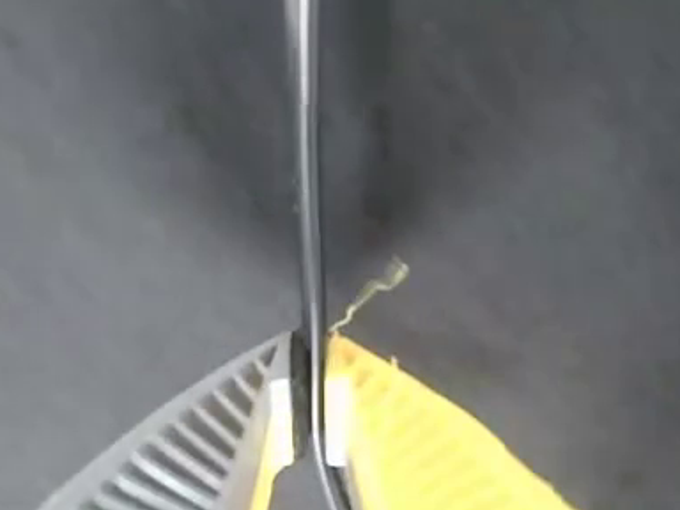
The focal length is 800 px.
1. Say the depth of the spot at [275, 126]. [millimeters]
Around 117mm.
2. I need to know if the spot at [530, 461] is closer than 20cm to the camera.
Yep
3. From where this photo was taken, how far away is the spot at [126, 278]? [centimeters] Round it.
I'd say 13cm.
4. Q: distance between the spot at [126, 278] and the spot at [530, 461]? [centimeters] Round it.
I get 9cm.
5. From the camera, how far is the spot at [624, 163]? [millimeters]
Estimated at 126mm.
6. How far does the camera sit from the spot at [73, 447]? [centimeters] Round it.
Approximately 15cm.
